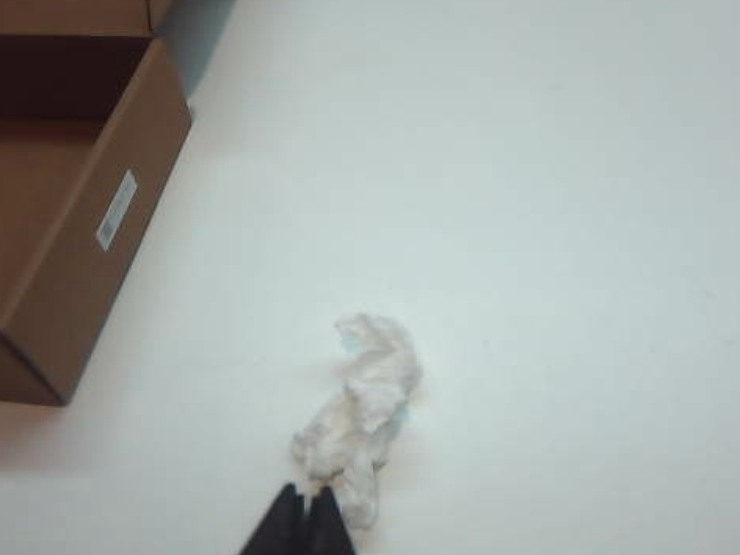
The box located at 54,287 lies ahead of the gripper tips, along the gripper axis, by 0.180 m.
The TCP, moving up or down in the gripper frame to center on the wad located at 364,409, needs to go 0.139 m down.
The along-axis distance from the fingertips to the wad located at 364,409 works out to 0.157 m.
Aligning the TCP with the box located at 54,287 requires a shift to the left.
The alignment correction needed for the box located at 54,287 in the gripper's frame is 0.130 m left and 0.093 m down.
